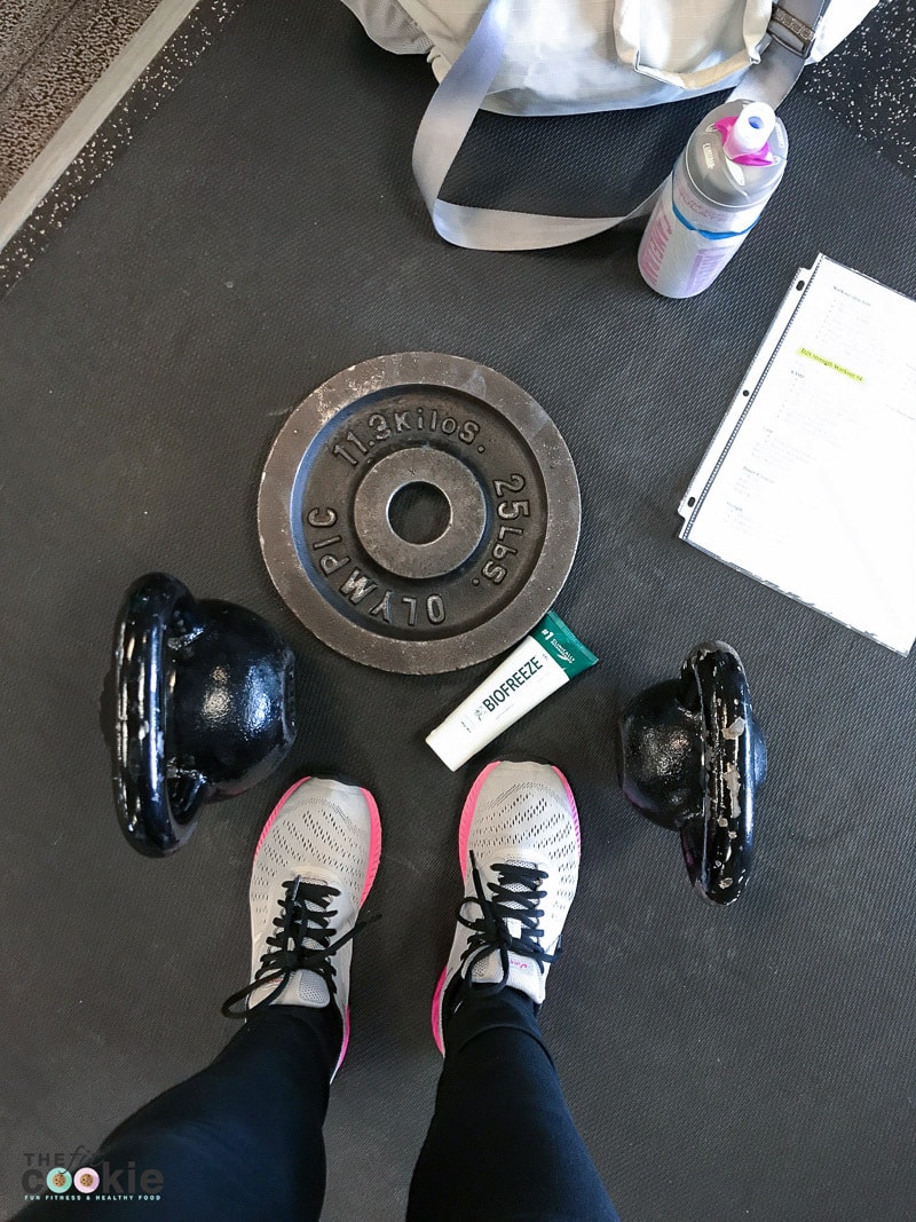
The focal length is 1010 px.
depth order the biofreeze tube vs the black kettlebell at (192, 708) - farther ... the biofreeze tube
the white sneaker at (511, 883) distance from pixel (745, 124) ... 60.0 cm
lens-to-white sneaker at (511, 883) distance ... 83.8 cm
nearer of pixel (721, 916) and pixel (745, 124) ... pixel (745, 124)
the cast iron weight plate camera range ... 85.3 cm
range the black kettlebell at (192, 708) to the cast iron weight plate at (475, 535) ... 28.0 cm
